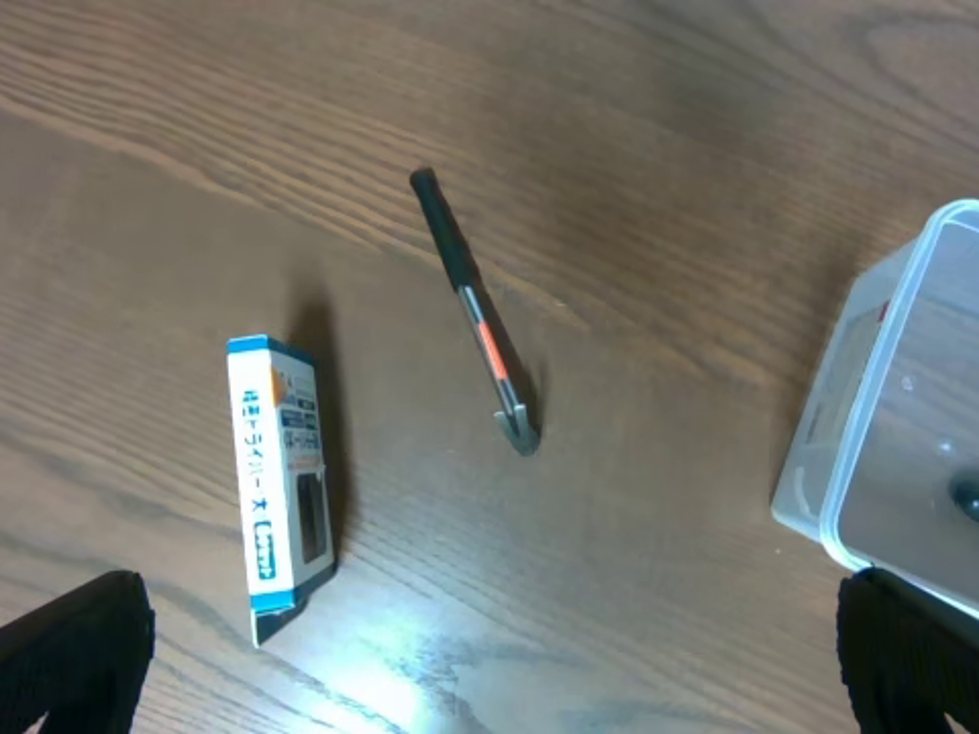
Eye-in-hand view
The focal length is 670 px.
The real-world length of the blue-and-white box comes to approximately 133 mm.
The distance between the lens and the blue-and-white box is 326 mm.
